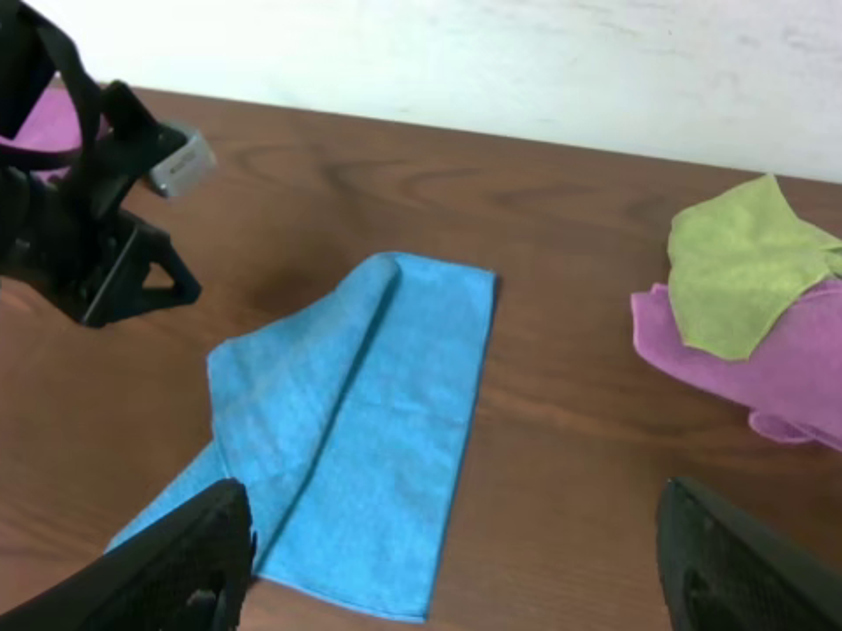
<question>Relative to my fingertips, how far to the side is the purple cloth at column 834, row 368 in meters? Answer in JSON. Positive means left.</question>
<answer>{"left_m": -0.28}</answer>
